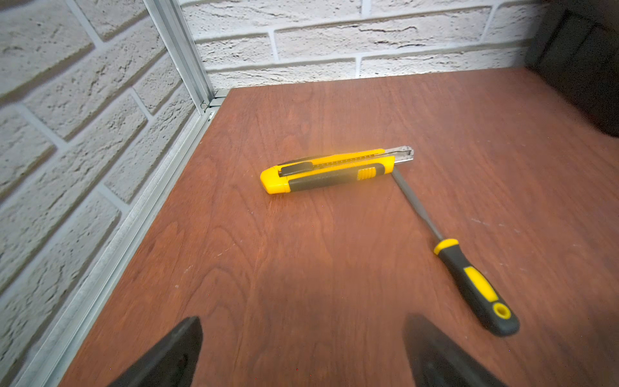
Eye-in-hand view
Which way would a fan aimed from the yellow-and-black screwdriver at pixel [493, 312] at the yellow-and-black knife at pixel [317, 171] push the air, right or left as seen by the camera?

left

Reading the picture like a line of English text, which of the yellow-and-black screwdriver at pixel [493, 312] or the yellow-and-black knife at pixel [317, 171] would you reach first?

the yellow-and-black knife

